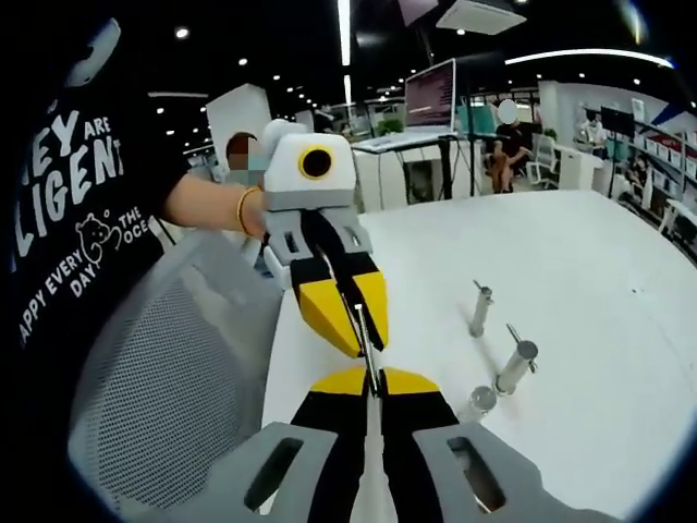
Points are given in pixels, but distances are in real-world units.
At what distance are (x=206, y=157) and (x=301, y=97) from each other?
256.7cm

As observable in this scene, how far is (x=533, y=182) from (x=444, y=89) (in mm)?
2053

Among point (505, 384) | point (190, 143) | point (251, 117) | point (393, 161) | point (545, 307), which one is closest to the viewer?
point (505, 384)

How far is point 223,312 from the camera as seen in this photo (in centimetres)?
24.7

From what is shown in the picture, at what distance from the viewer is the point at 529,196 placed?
0.55 metres

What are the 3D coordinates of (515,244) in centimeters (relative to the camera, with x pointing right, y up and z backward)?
(27.9, 3.8, -35.7)

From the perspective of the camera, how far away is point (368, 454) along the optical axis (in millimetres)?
144

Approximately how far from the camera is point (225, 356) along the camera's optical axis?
21.8cm

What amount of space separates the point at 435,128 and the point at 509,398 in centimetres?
69.9

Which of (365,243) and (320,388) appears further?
(365,243)

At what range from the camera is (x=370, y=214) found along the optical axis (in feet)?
1.85

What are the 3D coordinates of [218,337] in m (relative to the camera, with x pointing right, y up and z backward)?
(-0.169, -0.084, -0.220)

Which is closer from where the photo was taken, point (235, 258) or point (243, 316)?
point (243, 316)

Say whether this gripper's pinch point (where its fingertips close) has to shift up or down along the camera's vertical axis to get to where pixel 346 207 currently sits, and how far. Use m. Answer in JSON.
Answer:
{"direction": "up", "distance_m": 0.112}

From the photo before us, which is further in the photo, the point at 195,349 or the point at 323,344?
the point at 323,344

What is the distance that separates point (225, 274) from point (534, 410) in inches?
15.49

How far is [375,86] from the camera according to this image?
13.500 feet

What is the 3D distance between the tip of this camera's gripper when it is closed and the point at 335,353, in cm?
12.7

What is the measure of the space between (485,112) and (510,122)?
81.2cm

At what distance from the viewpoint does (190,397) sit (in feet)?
0.47

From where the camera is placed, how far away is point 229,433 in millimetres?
159

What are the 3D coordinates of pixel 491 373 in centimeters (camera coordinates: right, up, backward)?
(12.7, -10.7, -18.5)

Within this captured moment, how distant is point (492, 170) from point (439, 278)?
2090 mm

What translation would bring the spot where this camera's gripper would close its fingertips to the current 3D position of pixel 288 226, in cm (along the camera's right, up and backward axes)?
(-6.0, 9.1, -3.8)

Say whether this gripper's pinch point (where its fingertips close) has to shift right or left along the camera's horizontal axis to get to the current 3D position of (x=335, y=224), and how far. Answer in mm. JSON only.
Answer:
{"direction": "left", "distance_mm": 26}

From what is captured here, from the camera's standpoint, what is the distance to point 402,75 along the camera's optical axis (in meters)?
3.84

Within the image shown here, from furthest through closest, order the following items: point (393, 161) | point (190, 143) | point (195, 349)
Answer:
point (190, 143), point (393, 161), point (195, 349)
